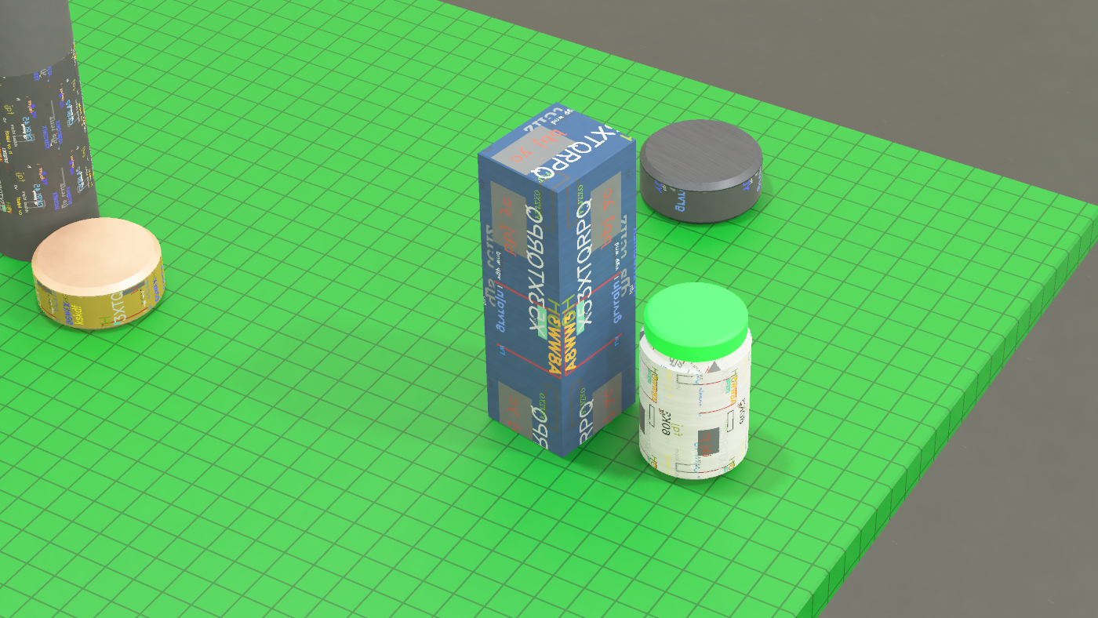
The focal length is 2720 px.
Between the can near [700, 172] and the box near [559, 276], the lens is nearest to the box.
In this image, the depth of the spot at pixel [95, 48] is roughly 2.06m.
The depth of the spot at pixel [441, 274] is 1.83m.
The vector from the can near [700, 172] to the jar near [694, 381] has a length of 0.29m.
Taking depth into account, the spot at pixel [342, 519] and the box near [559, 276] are 0.20m apart.
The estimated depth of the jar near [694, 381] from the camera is 1.61m.
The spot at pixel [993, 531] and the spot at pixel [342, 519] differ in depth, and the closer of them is the spot at pixel [342, 519].
